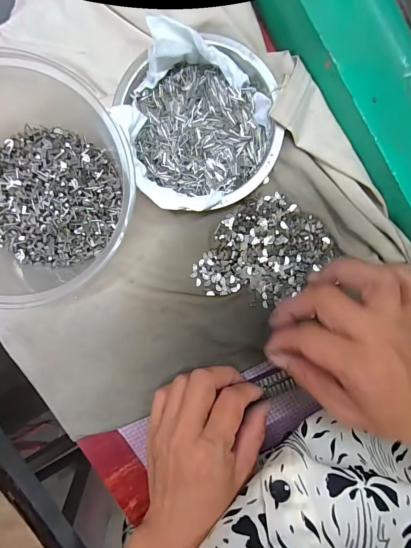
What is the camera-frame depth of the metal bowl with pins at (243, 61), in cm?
23.0
